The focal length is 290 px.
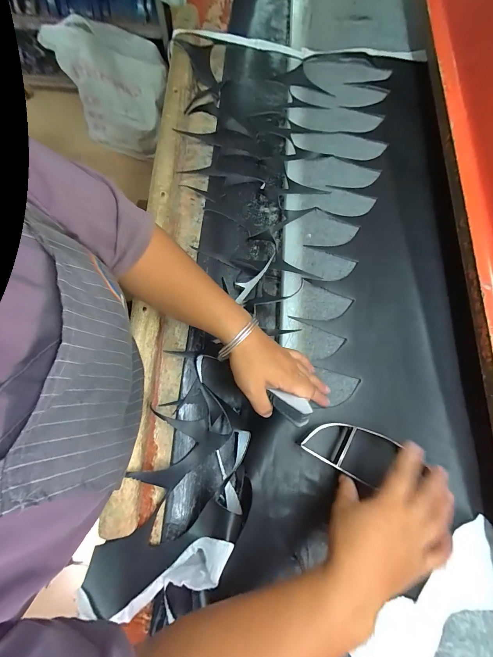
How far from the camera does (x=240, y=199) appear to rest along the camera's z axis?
0.537 meters

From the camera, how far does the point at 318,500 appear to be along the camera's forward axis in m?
0.382

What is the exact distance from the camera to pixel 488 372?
1.235ft

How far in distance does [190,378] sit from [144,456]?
12.0 centimetres

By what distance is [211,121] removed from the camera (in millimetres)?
559

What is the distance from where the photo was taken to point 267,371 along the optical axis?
0.343m

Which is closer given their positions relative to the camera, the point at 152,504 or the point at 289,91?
the point at 152,504

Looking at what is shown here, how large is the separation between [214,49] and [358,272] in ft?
1.726

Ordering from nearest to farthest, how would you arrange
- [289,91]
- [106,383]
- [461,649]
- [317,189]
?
[106,383] < [461,649] < [317,189] < [289,91]

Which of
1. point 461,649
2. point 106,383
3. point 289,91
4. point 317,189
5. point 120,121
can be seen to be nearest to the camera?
point 106,383

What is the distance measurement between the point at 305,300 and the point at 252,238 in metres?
0.147

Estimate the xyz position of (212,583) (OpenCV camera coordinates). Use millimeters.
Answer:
(-37, 278, 316)

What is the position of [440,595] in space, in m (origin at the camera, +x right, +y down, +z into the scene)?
(0.234, 0.324, 0.351)

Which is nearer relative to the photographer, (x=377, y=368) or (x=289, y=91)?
(x=377, y=368)

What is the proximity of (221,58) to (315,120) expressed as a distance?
0.234 m

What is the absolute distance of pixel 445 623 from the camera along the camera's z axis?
1.155 ft

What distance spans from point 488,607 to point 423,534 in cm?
17.7

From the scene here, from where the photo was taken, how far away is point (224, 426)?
1.421 ft

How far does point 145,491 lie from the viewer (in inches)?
15.40

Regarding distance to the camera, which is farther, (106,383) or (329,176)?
(329,176)

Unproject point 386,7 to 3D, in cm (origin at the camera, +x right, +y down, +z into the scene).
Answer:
(29.5, -67.8, 61.2)

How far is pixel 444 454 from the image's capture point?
15.22 inches

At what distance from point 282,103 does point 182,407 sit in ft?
2.009
